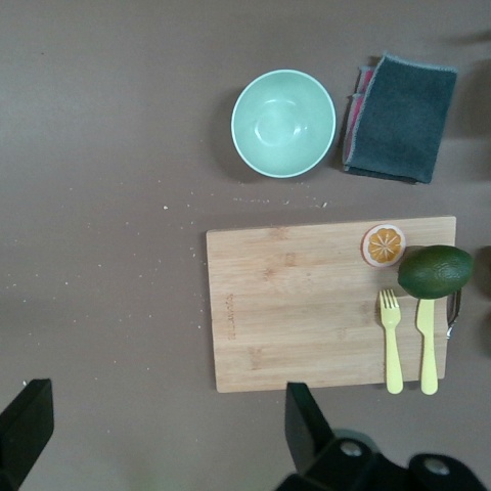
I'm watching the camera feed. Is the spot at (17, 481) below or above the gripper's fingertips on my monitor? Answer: In the 2D image, the spot at (17, 481) is below the gripper's fingertips.
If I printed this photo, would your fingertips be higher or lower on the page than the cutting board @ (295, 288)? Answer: The fingertips are lower in the photo.
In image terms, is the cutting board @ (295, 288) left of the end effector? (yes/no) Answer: no
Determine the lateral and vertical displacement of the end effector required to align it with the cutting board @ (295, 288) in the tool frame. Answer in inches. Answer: Aligning the claw with the cutting board @ (295, 288) in the gripper's frame takes 5.7 inches to the right and 1.6 inches down.
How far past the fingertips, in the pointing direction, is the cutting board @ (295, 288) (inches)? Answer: For the fingertips to be even with the cutting board @ (295, 288), the arm must advance 14.6 inches.
